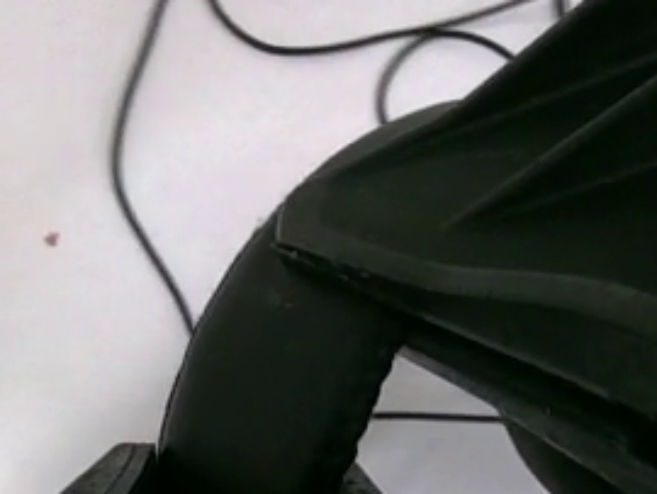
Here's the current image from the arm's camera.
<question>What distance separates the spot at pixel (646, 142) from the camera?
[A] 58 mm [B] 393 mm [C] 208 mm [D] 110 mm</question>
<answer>[D] 110 mm</answer>
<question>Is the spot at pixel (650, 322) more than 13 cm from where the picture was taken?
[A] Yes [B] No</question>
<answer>[B] No</answer>
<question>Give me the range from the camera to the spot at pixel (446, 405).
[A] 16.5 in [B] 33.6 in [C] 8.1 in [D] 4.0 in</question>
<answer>[A] 16.5 in</answer>
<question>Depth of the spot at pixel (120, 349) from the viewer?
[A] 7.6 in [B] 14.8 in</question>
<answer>[B] 14.8 in</answer>
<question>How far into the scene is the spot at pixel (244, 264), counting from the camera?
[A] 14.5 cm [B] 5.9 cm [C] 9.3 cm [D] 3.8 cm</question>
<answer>[A] 14.5 cm</answer>
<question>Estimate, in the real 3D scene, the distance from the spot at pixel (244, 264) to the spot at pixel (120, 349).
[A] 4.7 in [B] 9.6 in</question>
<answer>[B] 9.6 in</answer>
